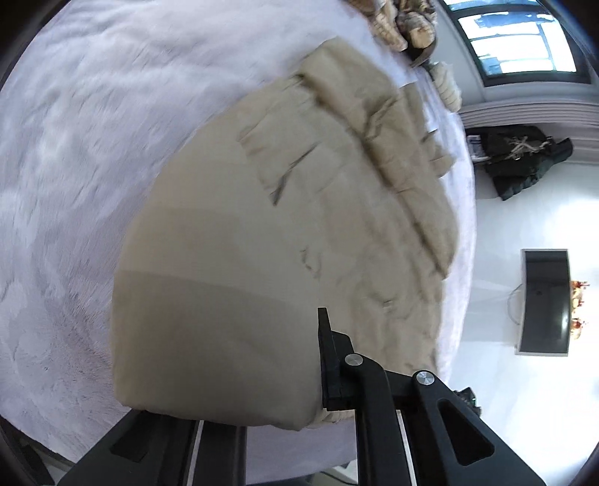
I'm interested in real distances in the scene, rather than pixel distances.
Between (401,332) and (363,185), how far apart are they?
20.3cm

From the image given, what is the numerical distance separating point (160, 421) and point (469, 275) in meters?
1.022

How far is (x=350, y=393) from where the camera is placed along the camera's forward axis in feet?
0.211

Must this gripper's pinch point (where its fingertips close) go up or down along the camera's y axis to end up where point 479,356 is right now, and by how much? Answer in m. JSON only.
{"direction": "down", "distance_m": 0.650}

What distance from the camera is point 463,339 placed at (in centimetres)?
123.9

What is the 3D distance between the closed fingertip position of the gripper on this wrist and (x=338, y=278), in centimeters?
8.4

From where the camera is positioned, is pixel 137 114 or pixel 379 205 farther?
pixel 379 205

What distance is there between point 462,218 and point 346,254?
30.78 inches

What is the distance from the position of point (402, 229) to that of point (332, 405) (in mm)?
302

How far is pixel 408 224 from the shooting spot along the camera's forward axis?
33.5 centimetres

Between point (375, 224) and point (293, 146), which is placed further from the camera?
point (375, 224)

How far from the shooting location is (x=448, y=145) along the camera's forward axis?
2.302 ft

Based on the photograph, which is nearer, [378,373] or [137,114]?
[378,373]

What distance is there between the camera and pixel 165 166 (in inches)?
5.38

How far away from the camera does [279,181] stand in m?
0.167

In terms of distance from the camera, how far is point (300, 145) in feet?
0.604

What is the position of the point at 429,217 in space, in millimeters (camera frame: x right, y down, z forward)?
(227, -65, 361)

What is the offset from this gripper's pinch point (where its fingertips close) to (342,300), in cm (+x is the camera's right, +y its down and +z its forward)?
(3.8, 0.8, 7.6)

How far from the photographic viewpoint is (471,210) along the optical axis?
2.772 feet

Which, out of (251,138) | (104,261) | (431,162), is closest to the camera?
(104,261)

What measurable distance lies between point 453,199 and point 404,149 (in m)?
0.525

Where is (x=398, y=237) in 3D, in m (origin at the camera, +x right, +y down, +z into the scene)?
(0.136, -0.024, 0.301)

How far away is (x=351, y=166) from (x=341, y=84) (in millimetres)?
121

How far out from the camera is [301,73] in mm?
203

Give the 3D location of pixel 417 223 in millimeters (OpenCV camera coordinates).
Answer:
(194, -51, 348)

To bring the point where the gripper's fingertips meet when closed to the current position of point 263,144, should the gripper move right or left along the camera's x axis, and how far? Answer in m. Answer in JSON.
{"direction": "left", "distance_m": 0.028}

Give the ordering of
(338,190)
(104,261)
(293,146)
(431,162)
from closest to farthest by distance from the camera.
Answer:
1. (104,261)
2. (293,146)
3. (338,190)
4. (431,162)
